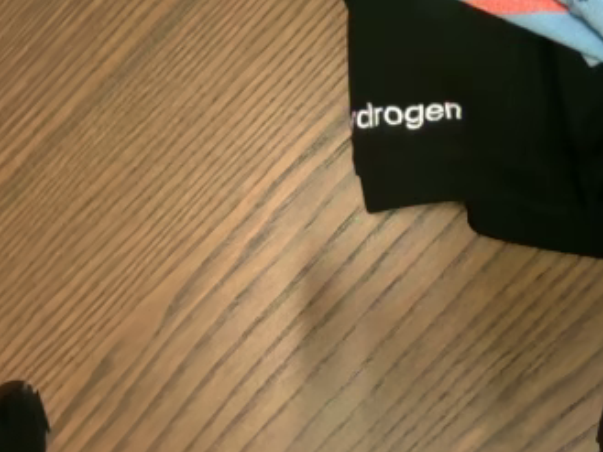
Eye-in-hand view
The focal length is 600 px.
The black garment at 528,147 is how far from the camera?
210 mm
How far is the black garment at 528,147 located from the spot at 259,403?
144 mm
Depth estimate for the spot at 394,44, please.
220 mm
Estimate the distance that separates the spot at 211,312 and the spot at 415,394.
87 mm
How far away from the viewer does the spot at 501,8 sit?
210 mm
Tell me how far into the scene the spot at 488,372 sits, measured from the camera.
223 mm
